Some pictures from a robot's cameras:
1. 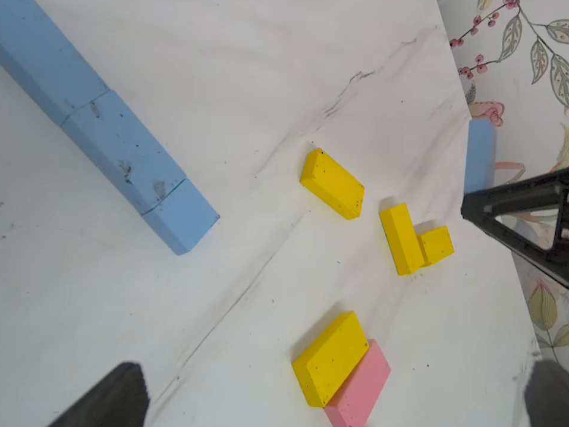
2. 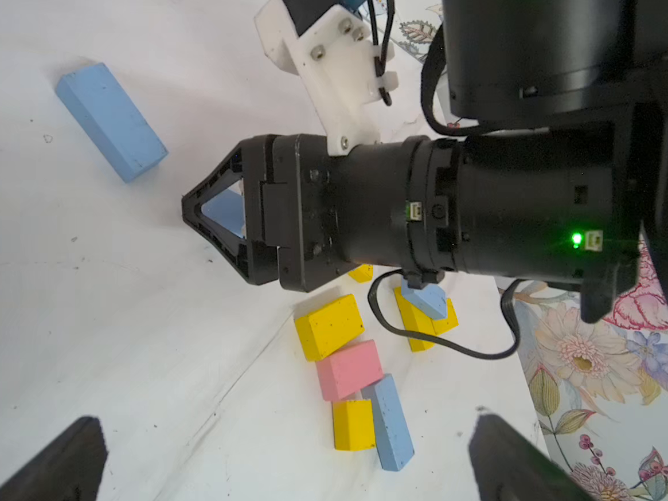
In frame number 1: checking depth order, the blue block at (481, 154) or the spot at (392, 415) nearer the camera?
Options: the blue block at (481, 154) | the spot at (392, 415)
the blue block at (481, 154)

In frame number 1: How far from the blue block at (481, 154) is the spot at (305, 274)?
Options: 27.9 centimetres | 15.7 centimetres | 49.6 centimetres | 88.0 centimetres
15.7 centimetres

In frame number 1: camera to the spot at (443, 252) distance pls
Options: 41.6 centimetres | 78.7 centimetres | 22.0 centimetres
41.6 centimetres

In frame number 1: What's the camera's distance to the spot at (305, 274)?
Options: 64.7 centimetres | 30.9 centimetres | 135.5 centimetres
30.9 centimetres

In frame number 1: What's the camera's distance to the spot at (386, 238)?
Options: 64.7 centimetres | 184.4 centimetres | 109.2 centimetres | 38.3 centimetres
38.3 centimetres

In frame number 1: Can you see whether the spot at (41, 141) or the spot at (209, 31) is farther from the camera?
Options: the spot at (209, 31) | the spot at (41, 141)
the spot at (209, 31)

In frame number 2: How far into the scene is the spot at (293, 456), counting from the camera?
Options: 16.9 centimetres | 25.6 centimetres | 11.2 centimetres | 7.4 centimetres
25.6 centimetres

